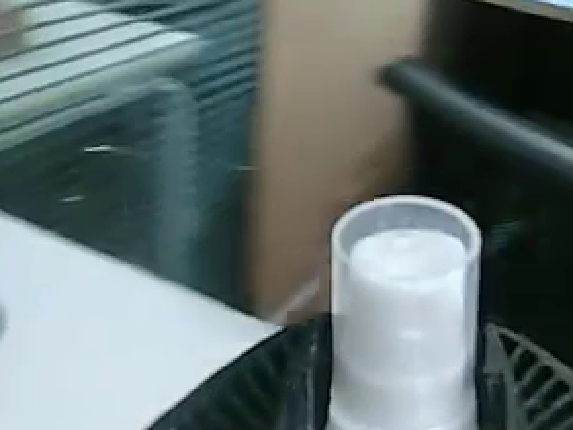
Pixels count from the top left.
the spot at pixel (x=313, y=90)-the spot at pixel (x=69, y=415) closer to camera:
spot at pixel (x=69, y=415)
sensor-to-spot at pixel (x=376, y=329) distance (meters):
0.114
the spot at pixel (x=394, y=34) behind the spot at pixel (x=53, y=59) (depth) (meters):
0.387
